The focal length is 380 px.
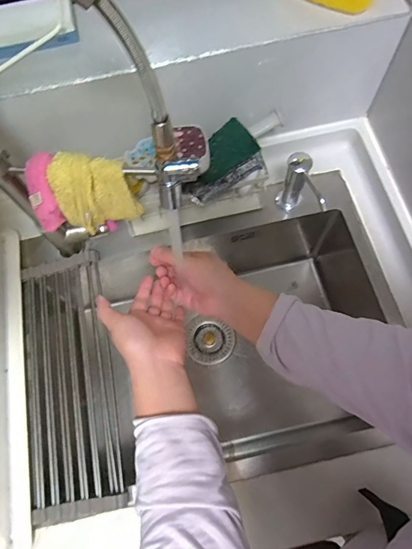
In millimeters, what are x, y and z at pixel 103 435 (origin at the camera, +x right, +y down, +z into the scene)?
(-147, 232, 542)

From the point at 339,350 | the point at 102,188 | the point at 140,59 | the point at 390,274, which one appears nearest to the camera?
the point at 140,59

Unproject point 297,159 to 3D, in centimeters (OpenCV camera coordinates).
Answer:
(14.1, -17.8, 58.2)

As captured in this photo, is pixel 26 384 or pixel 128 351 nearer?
pixel 128 351

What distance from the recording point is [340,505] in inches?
19.46

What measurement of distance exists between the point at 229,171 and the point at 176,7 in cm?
25.1

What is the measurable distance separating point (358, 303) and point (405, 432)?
1.203 ft

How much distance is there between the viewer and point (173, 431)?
34.3 centimetres

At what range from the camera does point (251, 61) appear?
0.65 metres

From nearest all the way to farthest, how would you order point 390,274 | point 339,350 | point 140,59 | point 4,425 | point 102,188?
point 140,59 → point 339,350 → point 102,188 → point 4,425 → point 390,274

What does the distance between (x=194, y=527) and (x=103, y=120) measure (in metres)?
0.52

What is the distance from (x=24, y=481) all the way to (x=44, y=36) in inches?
23.39

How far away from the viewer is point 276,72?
660 millimetres

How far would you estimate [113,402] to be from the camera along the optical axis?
0.56 meters

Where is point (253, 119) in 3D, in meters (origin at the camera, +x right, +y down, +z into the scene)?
(0.093, -0.303, 0.734)

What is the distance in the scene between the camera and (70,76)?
19.73 inches

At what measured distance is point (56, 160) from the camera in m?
0.42

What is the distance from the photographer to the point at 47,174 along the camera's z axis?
1.398 feet

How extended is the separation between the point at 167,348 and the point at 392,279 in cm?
40.6

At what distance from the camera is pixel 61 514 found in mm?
507

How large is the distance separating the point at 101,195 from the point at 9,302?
11.38 inches

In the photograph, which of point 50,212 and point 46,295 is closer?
point 50,212
